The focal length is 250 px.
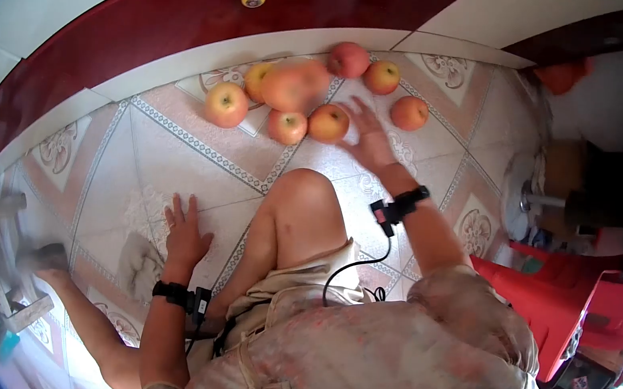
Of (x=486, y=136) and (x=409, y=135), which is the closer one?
(x=409, y=135)

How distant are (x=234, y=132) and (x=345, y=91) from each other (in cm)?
27.4

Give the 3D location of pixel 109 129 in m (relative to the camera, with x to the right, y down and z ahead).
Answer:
(-0.509, -0.155, 0.445)

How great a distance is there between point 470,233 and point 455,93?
1.501 ft

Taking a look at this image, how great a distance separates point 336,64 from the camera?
49.3 centimetres

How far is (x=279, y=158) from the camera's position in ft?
1.772

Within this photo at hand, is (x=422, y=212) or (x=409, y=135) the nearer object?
(x=422, y=212)

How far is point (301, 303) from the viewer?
14.80 inches

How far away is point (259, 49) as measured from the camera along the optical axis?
1.490 ft

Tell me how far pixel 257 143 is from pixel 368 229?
1.110 feet

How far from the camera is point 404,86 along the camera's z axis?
0.580m

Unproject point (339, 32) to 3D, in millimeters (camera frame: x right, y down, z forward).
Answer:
(61, -364, 464)

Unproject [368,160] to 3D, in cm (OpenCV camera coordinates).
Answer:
(10.1, -6.0, 42.8)

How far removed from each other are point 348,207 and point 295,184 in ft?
0.657

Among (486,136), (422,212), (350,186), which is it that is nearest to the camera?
(422,212)

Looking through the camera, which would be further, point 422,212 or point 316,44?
point 316,44

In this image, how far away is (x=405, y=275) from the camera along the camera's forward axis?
2.088 feet

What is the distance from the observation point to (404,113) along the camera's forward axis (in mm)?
527

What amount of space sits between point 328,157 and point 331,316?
0.388 m

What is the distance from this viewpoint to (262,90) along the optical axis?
1.459 feet

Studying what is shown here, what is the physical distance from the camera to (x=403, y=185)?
401 millimetres

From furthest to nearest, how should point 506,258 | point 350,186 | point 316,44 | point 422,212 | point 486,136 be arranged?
point 506,258, point 486,136, point 350,186, point 316,44, point 422,212

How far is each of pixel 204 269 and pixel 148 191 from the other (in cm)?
23.2
